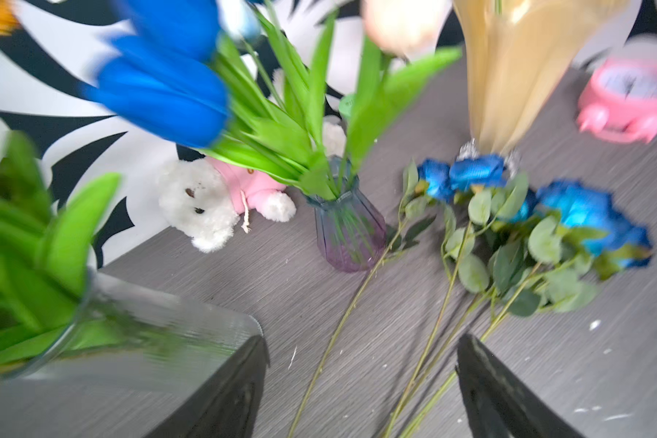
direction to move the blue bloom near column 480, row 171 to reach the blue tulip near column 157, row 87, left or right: left
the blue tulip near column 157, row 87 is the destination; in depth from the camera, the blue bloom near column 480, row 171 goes closer
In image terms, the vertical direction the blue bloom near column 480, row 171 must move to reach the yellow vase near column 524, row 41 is up.
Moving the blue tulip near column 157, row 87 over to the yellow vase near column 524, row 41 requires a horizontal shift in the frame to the right.
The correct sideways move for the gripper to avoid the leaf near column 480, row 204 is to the left.
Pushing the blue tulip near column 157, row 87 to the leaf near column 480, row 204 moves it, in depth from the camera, farther
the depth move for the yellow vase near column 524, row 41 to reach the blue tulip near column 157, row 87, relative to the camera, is closer
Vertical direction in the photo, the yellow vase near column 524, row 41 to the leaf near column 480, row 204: down.
